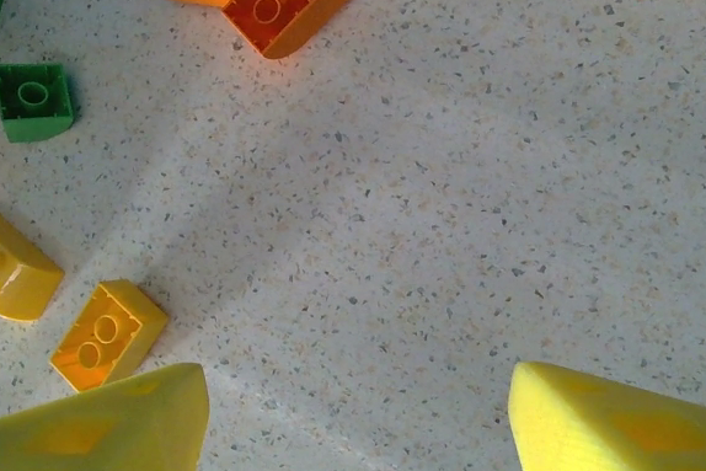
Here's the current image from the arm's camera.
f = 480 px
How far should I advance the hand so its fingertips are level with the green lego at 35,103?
About 17.2 cm.

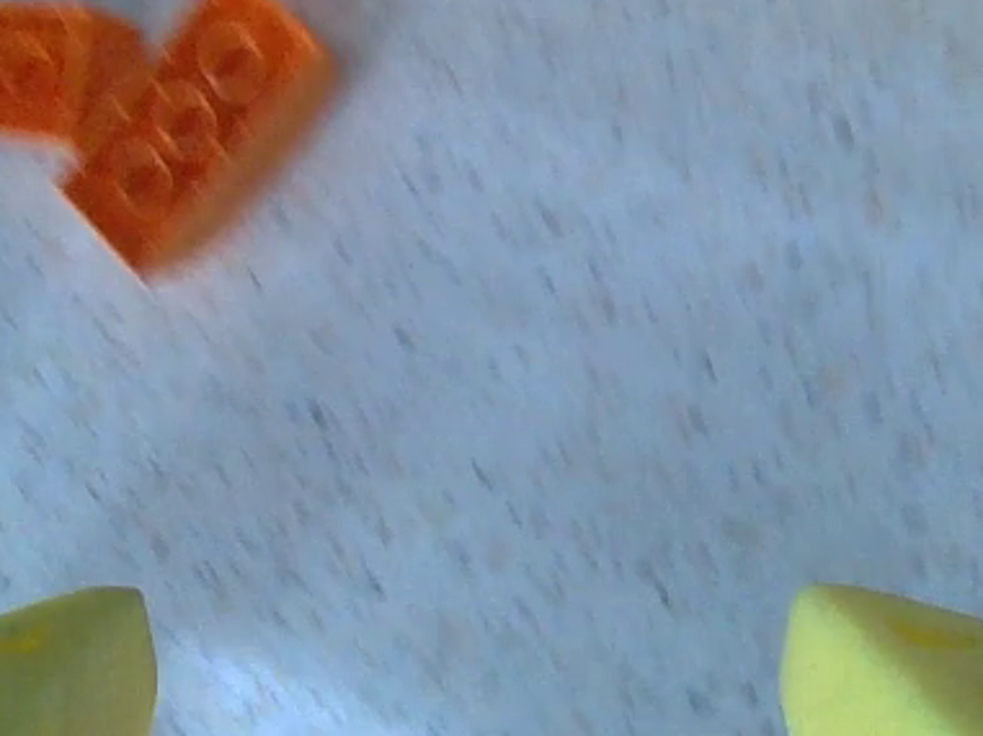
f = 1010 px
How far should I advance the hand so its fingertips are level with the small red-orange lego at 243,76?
About 13.6 cm.

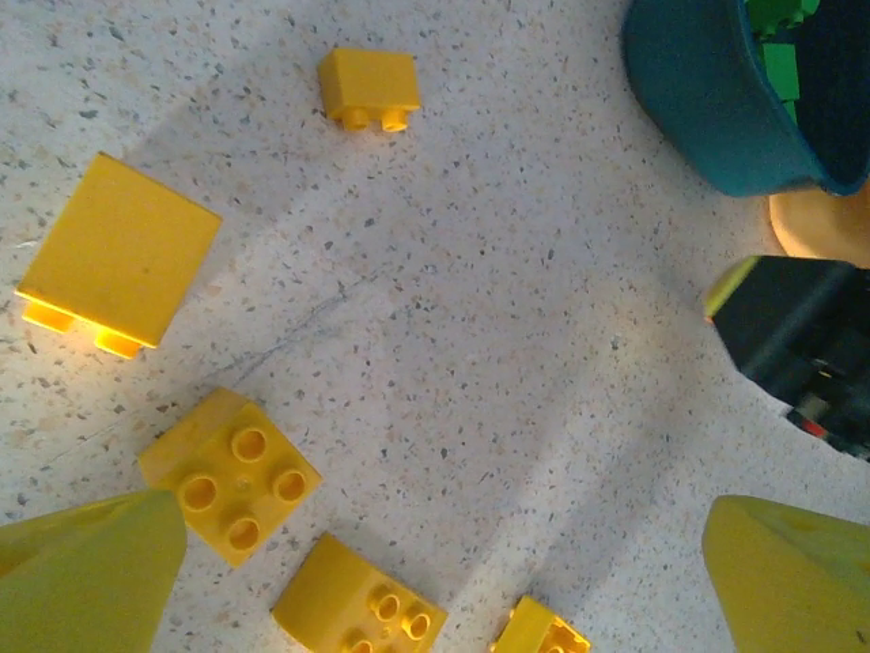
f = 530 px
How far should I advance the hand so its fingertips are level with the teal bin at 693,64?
About 20.7 cm.

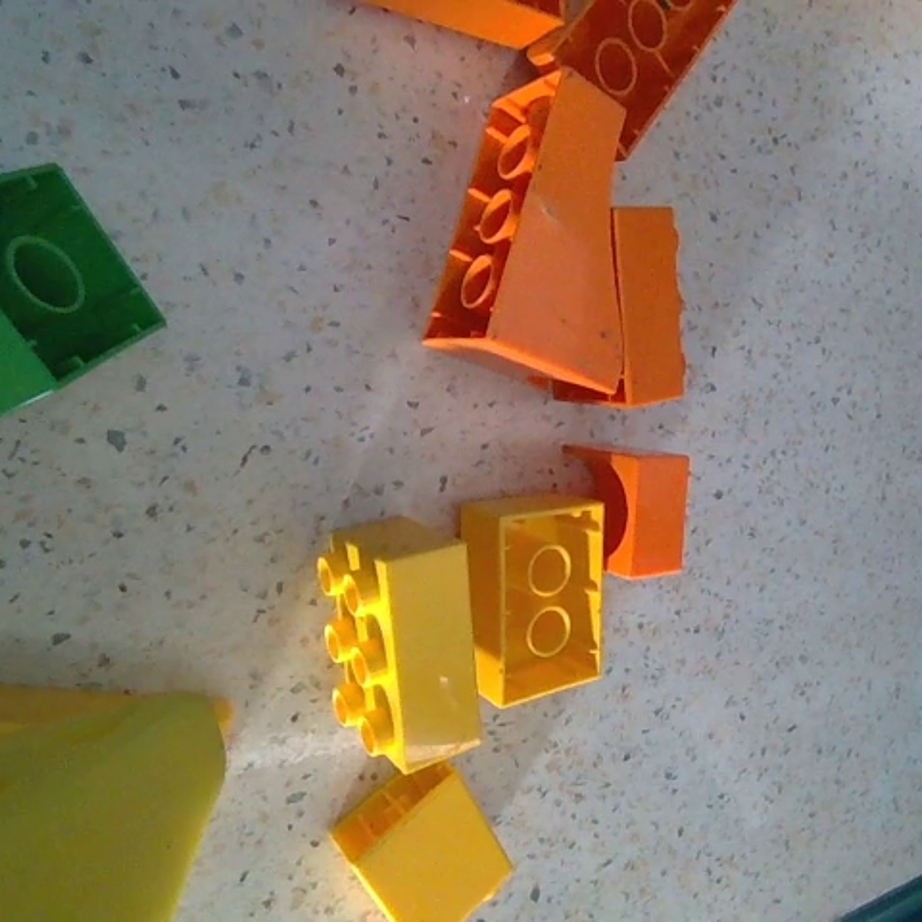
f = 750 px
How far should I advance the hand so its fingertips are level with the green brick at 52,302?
About 5.1 cm.

